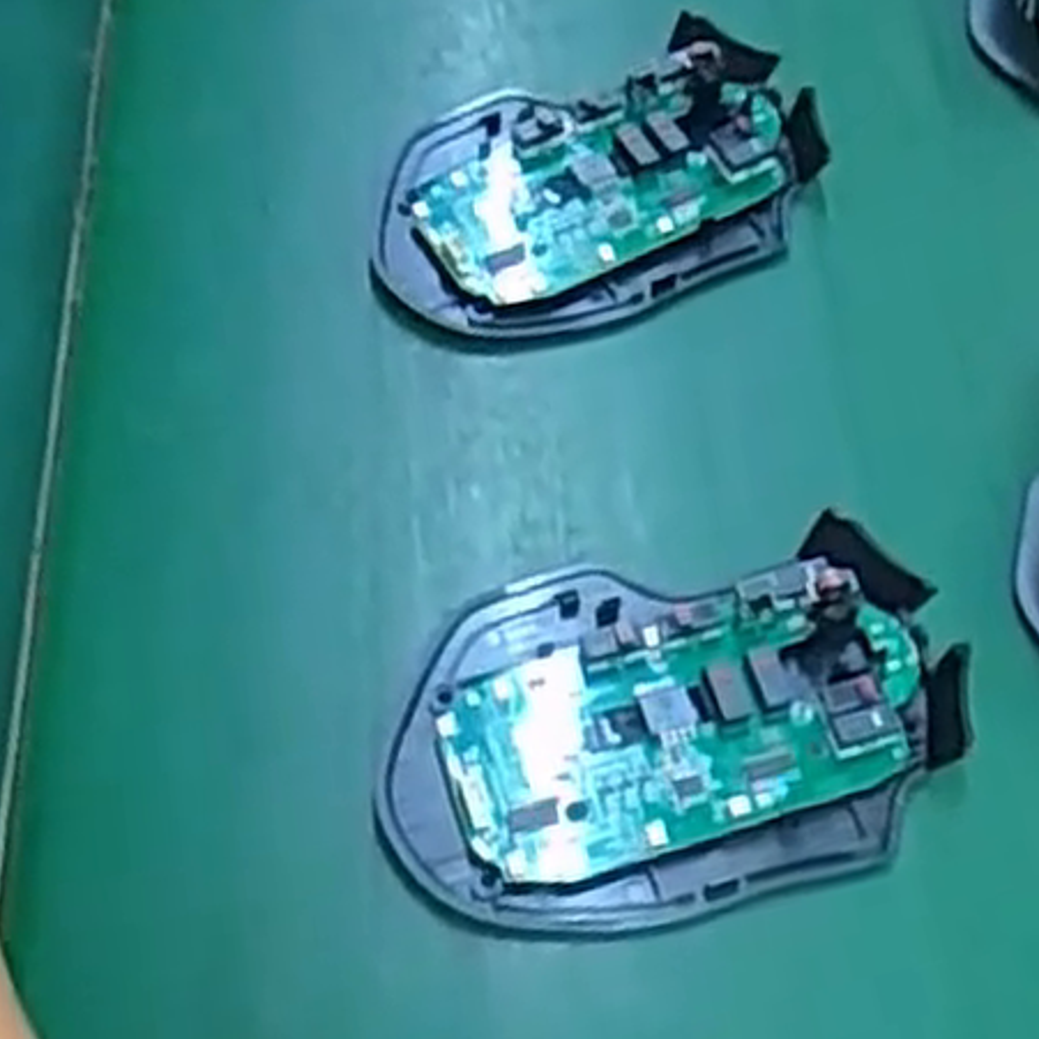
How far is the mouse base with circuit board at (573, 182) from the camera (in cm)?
42.1
